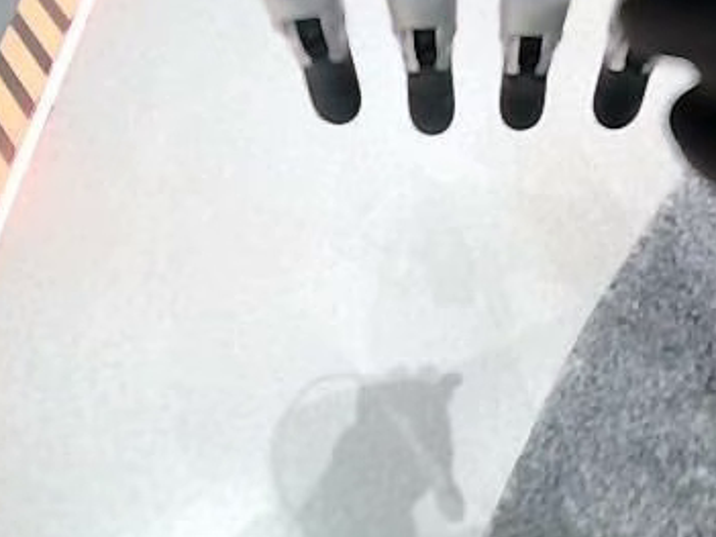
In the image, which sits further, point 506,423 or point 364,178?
point 364,178

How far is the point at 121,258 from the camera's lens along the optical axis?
2.339 ft

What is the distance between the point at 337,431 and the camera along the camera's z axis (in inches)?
23.03

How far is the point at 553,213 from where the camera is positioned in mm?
602

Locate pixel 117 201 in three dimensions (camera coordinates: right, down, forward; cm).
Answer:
(-25.0, -7.3, 74.2)

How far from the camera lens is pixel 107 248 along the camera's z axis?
722 mm

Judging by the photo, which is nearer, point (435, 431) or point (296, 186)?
point (435, 431)

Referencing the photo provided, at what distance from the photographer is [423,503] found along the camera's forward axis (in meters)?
0.54

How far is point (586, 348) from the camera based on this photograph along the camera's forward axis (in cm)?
54.4

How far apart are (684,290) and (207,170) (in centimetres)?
50.6

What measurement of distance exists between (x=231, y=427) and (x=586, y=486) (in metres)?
0.32

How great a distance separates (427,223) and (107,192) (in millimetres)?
354

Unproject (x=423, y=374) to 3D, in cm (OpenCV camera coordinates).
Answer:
(6.0, 9.7, 58.1)

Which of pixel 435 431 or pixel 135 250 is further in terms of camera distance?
pixel 135 250

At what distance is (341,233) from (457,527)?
0.980 feet

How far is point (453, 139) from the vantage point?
2.170 ft

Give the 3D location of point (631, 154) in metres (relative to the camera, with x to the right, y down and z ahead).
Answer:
(0.274, -0.116, 0.602)

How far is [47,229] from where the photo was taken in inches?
29.58

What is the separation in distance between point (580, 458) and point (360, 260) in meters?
0.28

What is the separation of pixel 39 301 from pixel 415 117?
65.0cm

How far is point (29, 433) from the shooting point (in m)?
0.67
